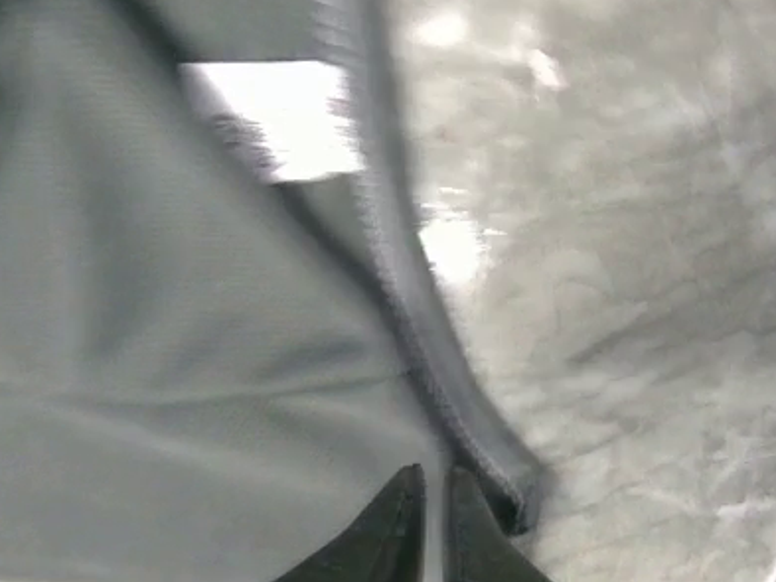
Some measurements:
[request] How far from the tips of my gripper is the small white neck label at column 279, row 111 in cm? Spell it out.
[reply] Eight centimetres
